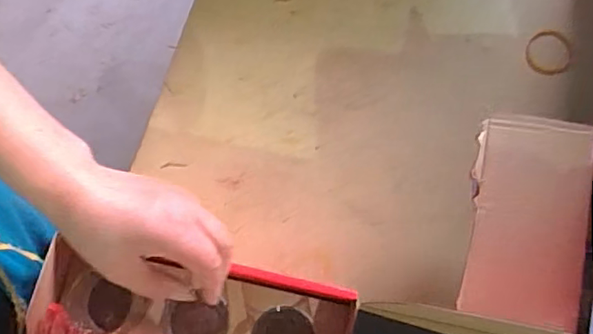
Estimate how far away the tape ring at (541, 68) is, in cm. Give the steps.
Edges: (524, 52), (572, 52)
True size ≈ 5.9 cm
Apparent size = 572 - 524 = 48 px
Focal length ≈ 550 px
Depth = focal length · true size / apparent size = 550 · 5.9 / 48 = 67.6 cm
